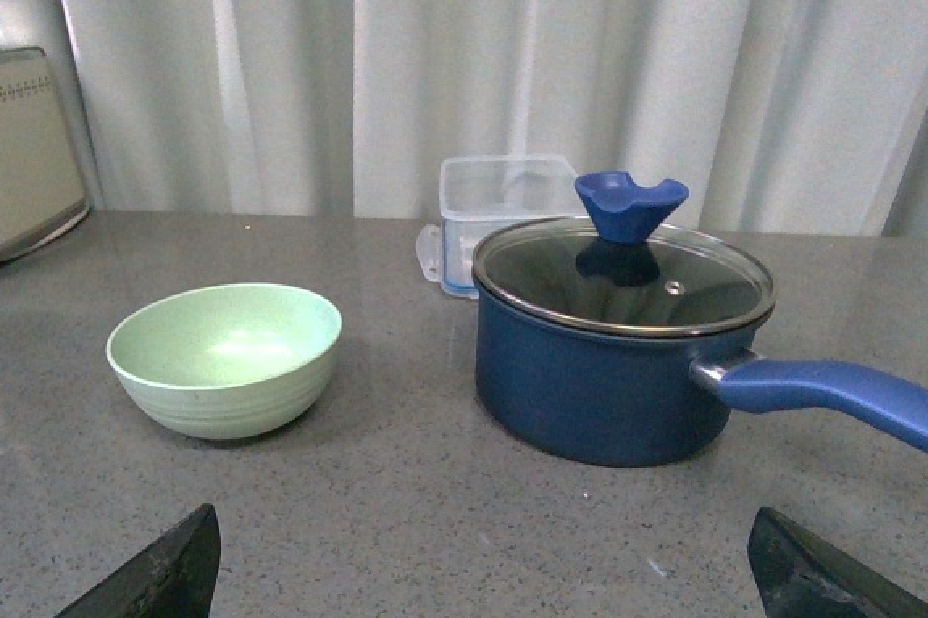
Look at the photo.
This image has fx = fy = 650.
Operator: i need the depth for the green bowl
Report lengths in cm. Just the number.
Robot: 42.5
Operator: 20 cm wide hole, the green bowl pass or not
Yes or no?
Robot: Yes
